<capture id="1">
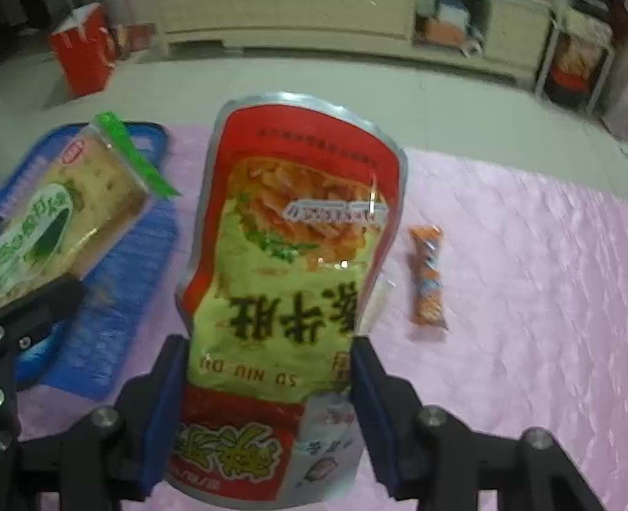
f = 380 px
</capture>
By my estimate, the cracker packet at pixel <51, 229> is 13.0 centimeters from the camera.
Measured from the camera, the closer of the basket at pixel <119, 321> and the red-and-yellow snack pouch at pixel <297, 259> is the red-and-yellow snack pouch.
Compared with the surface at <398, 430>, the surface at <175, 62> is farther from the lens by 142.8 centimeters.
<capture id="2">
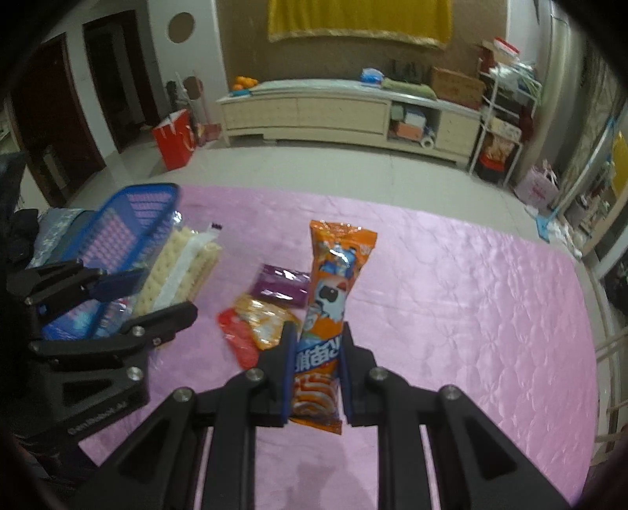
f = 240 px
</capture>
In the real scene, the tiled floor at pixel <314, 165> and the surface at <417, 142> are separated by 68.4 centimeters, point to point.
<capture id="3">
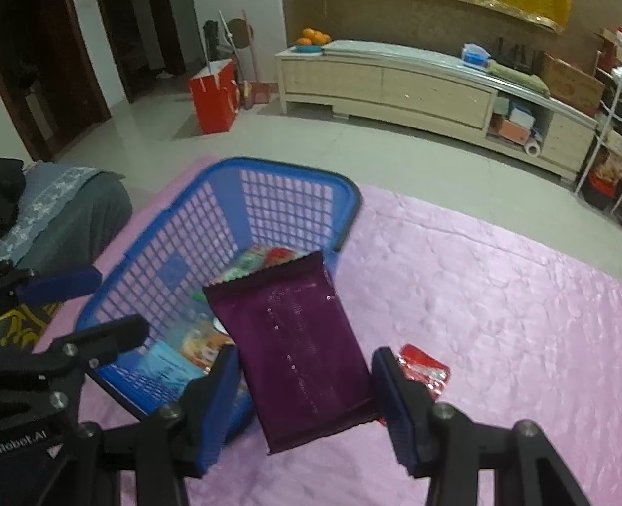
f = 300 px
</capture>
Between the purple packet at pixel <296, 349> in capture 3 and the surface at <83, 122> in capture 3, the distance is 341.4 centimeters.
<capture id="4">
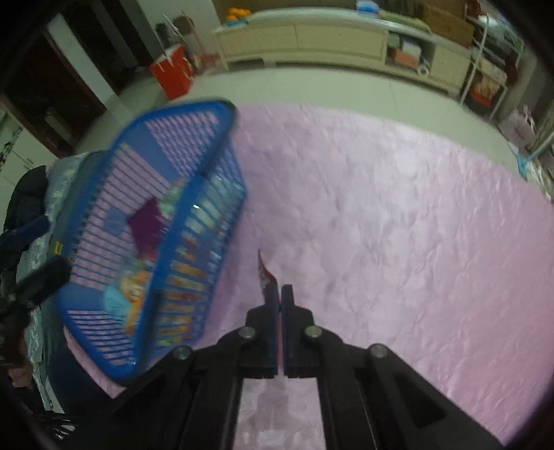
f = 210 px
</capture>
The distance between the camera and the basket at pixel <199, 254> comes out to 17.3 centimeters.
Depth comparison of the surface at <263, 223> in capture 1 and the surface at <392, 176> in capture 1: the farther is the surface at <392, 176> in capture 1.
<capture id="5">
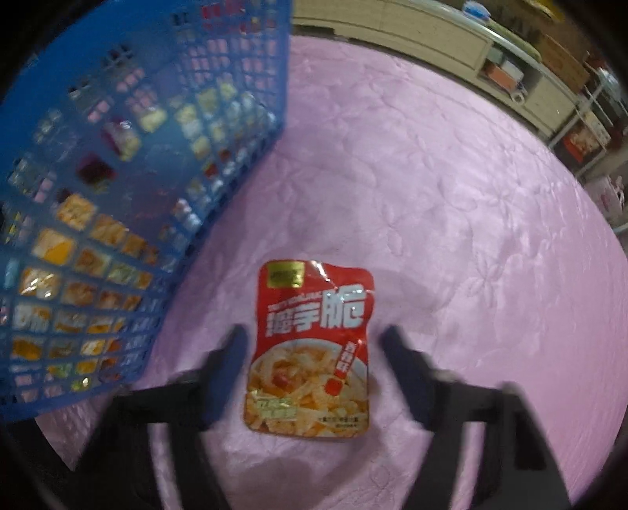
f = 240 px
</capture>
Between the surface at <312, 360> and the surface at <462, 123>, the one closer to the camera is the surface at <312, 360>.
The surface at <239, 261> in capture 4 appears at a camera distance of 22.7 centimeters.
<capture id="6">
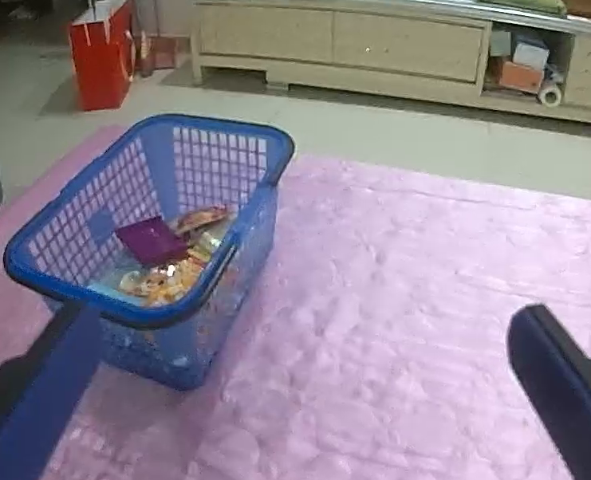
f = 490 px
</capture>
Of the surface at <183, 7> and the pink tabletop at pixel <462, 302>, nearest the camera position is the pink tabletop at pixel <462, 302>.
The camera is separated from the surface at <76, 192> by 41.1 centimeters.
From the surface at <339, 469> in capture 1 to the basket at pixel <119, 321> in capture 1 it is 27.7 centimeters.
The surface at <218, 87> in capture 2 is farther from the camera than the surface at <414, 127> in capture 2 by 24.8 centimeters.
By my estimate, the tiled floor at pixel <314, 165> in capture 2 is 128.8 centimeters from the camera.
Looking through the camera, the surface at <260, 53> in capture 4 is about 103.6 centimeters away.
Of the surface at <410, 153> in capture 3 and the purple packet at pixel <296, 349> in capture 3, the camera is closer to the purple packet at pixel <296, 349> in capture 3.
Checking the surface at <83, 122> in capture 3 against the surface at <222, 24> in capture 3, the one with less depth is the surface at <222, 24> in capture 3.
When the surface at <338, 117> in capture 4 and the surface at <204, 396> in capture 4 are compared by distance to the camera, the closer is the surface at <204, 396> in capture 4.
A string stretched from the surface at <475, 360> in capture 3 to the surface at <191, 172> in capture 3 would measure 56.1 centimeters.
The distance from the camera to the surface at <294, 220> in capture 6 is 57.0 centimeters.
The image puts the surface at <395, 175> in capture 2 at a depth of 121.3 centimeters.
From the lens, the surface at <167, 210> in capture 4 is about 20.9 centimeters away.
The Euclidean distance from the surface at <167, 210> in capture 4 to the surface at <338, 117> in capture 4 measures 27.5 centimeters.
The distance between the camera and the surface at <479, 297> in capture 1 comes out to 35.6 centimeters.
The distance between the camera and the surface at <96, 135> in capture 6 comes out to 73.4 centimeters.
